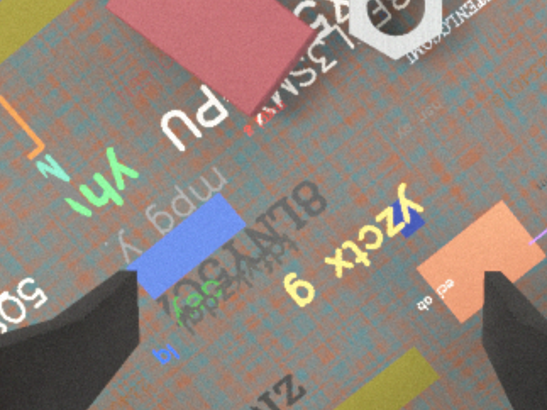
how much to move the arm left or right and up or down so it lines up with the block at (212, 19)
=> Shift it 3.7 cm left and 7.5 cm up.
Ignoring left-right and up-down, how far ahead of the fingers along the gripper's pointing direction is the block at (212, 19)?
=> 6.1 cm ahead.
